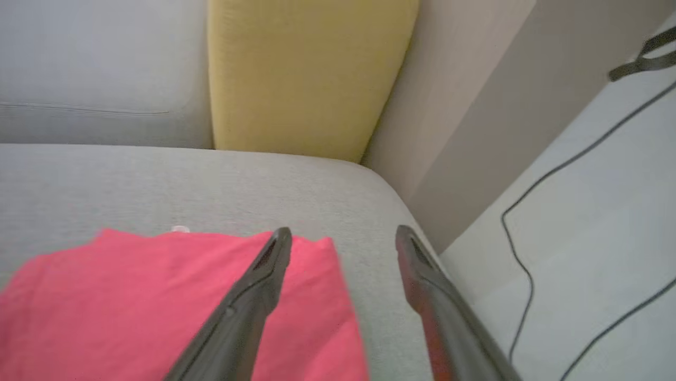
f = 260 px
(1) please estimate depth for pixel 247,38
Solution: 346 millimeters
(2) please estimate depth for pixel 71,112
Solution: 389 millimeters
(3) please estimate depth for pixel 65,305
Solution: 184 millimeters
(4) please estimate depth for pixel 115,309
Solution: 193 millimeters
(5) please estimate depth for pixel 279,117
Solution: 427 millimeters
